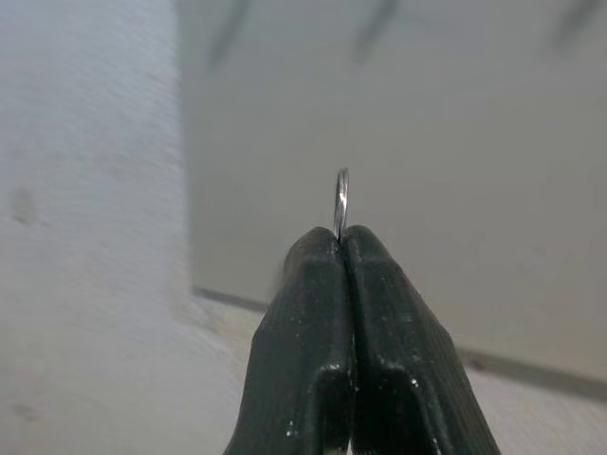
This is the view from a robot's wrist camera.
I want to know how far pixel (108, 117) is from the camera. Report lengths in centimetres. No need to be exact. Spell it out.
Eighteen centimetres.
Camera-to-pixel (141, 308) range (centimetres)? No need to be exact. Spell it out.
Twenty centimetres.
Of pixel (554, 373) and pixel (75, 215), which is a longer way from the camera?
Pixel (75, 215).
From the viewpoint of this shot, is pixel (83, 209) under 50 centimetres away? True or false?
True.
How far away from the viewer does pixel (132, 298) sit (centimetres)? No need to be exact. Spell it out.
Twenty centimetres.
